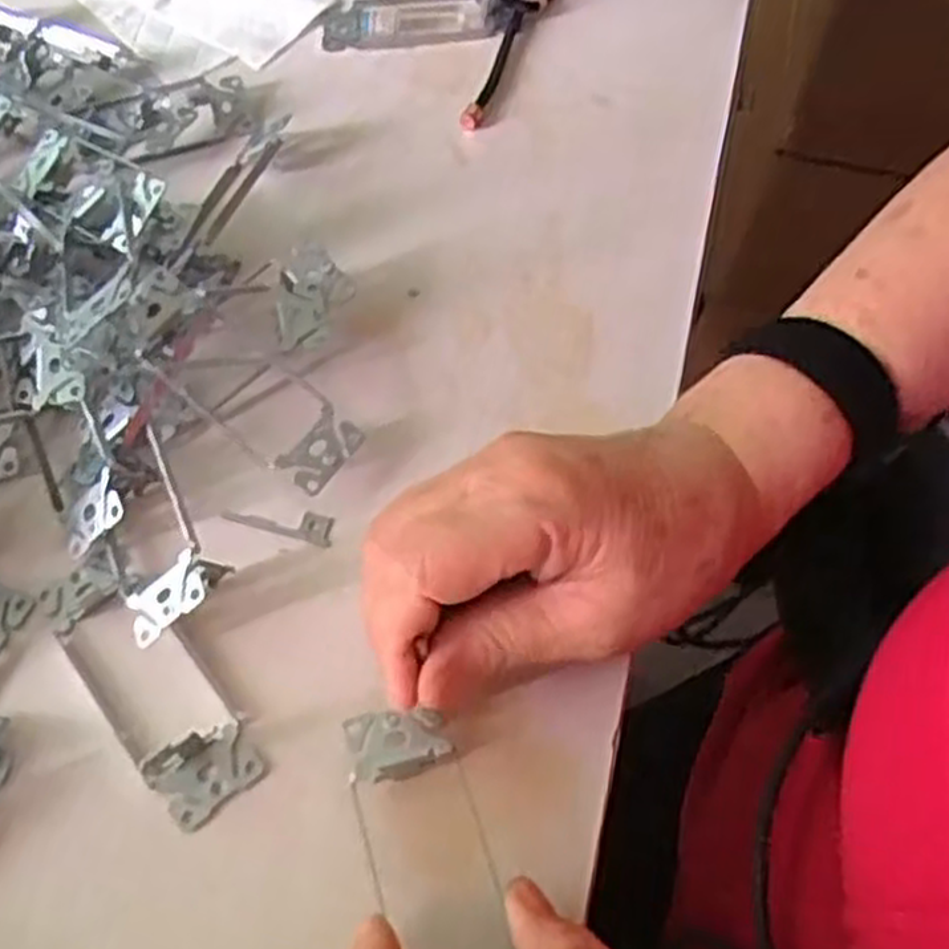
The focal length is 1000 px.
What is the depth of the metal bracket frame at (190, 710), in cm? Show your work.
Endpoints: (85, 571), (235, 798)
Actual size ≈ 9.3 cm
Size in pixels = √((235 - 85)² + (798 - 571)²) = 272 px
Depth = focal length × actual size / size in pixels = 1000 × 9.3 / 272 = 34.2 cm
